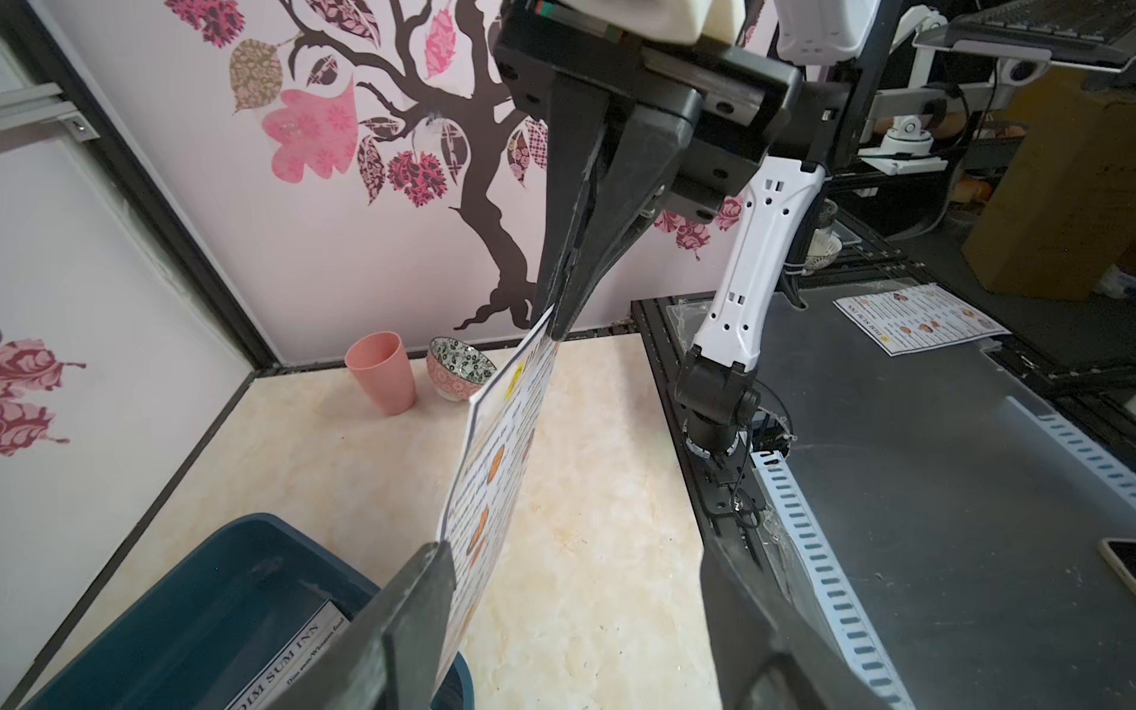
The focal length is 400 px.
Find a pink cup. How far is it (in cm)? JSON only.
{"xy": [376, 361], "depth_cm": 62.1}
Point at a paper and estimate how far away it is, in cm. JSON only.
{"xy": [917, 319], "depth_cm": 69.7}
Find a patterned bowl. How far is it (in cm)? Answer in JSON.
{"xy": [459, 368], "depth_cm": 63.7}
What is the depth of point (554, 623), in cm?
40.5
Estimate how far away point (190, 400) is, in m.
0.657
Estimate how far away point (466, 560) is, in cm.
12.1
